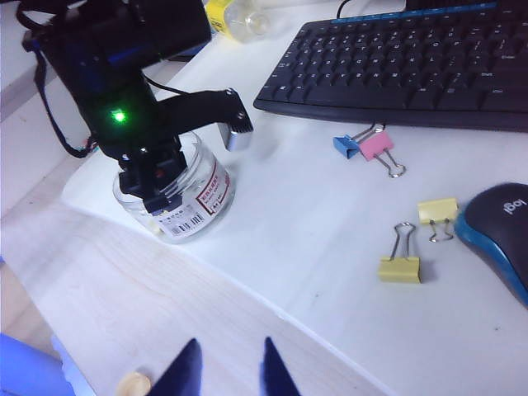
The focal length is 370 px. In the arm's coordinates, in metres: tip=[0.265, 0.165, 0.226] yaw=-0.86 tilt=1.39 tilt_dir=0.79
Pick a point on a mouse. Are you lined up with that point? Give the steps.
Mouse: pixel (499, 232)
Spot straight below the gripper: below the picture
Gap right in the picture ~ 0.098 m
Gap up in the picture ~ 0.099 m
Picture right, in the arm's axes = (cos(yaw), sin(yaw)) = (cos(-0.86), sin(-0.86)) = (0.652, -0.758)
Picture up, in the arm's axes = (-sin(yaw), cos(yaw)) = (0.758, 0.652)
Move = gap right * picture right + gap up * picture up = 0.098 * (0.652, -0.758) + 0.099 * (0.758, 0.652) = (0.139, -0.010) m
New position = tip + move = (0.265, 0.165) + (0.139, -0.010) = (0.404, 0.155) m
Length of the move = sqrt(0.139**2 + (-0.010)**2) = 0.139 m
Lined up (within 0.02 m)? 0.139 >= 0.02, so no
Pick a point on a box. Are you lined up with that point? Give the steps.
Box: pixel (194, 194)
Spot straight below the gripper: below the picture
Gap right in the picture ~ -0.114 m
Gap up in the picture ~ 0.204 m
Picture right, in the arm's axes = (cos(yaw), sin(yaw)) = (cos(-0.86), sin(-0.86)) = (0.652, -0.758)
Picture up, in the arm's axes = (-sin(yaw), cos(yaw)) = (0.758, 0.652)
Move = gap right * picture right + gap up * picture up = -0.114 * (0.652, -0.758) + 0.204 * (0.758, 0.652) = (0.080, 0.219) m
New position = tip + move = (0.265, 0.165) + (0.080, 0.219) = (0.345, 0.384) m
Length of the move = sqrt(0.080**2 + 0.219**2) = 0.233 m
Lined up (within 0.02 m)? 0.233 >= 0.02, so no
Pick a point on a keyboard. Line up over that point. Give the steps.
Keyboard: pixel (412, 62)
Spot straight below the gripper: below the picture
Gap right in the picture ~ 0.103 m
Gap up in the picture ~ 0.302 m
Picture right, in the arm's axes = (cos(yaw), sin(yaw)) = (cos(-0.86), sin(-0.86)) = (0.652, -0.758)
Picture up, in the arm's axes = (-sin(yaw), cos(yaw)) = (0.758, 0.652)
Move = gap right * picture right + gap up * picture up = 0.103 * (0.652, -0.758) + 0.302 * (0.758, 0.652) = (0.296, 0.119) m
New position = tip + move = (0.265, 0.165) + (0.296, 0.119) = (0.561, 0.284) m
Length of the move = sqrt(0.296**2 + 0.119**2) = 0.319 m
Lined up before the move (within 0.02 m)? 0.319 >= 0.02, so no
